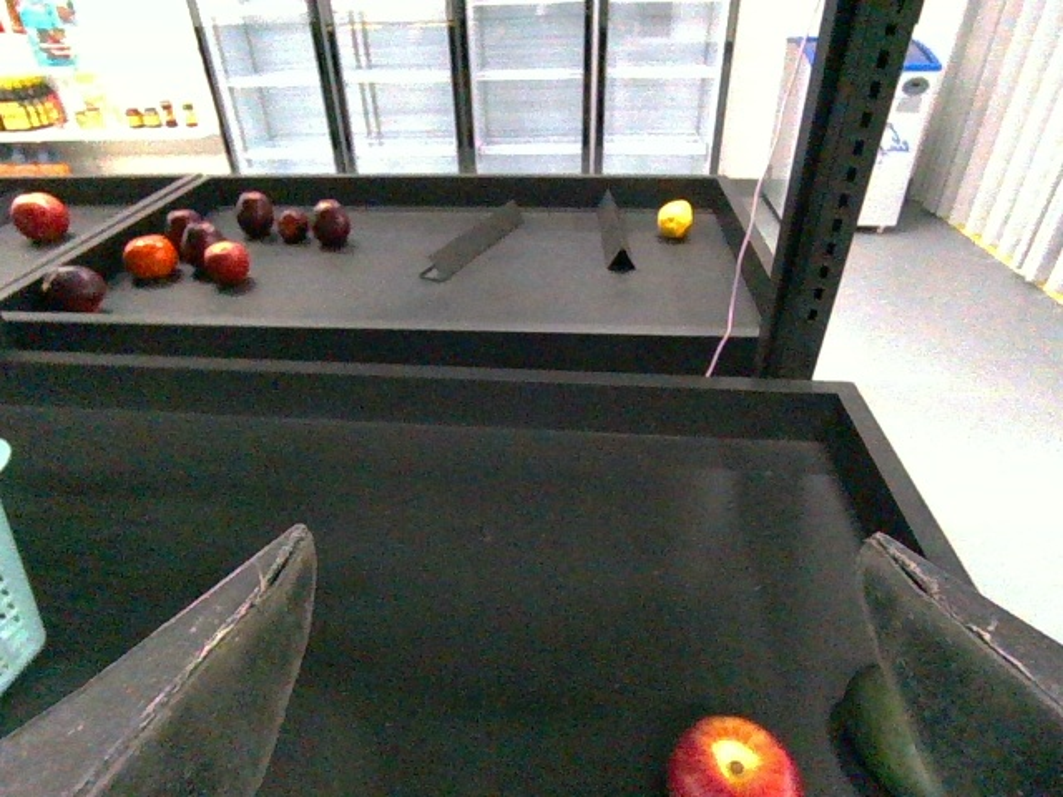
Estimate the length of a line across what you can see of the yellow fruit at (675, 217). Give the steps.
Actual size ≈ 8.2 cm
Opposite edges: (675, 200), (675, 241)
Size in the image = 241 - 200 = 41 px
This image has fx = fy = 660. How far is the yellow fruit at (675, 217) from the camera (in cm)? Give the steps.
Depth = focal length × actual size / size in the image = 660 × 8.2 / 41 = 132.0 cm
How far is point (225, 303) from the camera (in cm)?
111.1
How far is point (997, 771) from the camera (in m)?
0.074
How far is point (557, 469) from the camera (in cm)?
73.9
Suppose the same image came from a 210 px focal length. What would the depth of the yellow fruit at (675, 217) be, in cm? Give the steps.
Depth = focal length × actual size / size in the image = 210 × 8.2 / 41 = 42.0 cm
